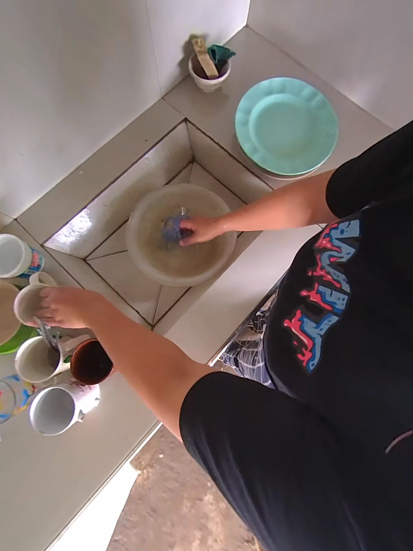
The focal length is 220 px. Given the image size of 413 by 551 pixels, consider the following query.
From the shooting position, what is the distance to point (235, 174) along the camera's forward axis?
25.12 inches

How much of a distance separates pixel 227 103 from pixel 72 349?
0.831 metres

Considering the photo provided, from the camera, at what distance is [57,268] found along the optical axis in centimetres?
56.0

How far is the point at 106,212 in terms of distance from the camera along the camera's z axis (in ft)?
2.012

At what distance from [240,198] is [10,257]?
604 mm

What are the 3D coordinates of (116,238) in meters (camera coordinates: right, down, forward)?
(-0.269, -0.112, 0.648)

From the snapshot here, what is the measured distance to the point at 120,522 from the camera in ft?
3.724

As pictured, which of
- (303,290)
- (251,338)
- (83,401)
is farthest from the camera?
(251,338)

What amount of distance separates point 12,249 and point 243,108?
2.121 feet

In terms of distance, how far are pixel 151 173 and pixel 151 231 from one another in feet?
0.588

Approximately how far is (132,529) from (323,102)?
1.994 metres

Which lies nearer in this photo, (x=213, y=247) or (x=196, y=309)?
(x=196, y=309)

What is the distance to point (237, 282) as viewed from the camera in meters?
0.544

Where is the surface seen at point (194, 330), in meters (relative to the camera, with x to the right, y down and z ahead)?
(-0.028, 0.129, 0.509)

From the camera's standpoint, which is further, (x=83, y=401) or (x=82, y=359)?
(x=83, y=401)

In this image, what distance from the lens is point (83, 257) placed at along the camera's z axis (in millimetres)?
628

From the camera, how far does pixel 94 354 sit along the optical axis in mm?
416

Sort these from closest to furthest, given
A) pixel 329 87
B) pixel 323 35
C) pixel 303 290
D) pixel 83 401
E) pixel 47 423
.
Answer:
pixel 303 290 < pixel 47 423 < pixel 83 401 < pixel 323 35 < pixel 329 87

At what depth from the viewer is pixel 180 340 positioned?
497 mm

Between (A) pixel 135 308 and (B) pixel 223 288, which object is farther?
(A) pixel 135 308

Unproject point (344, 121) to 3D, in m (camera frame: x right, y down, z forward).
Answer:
(0.410, -0.457, 0.640)

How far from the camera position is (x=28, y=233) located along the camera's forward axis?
56.2cm

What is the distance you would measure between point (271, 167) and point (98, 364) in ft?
1.957
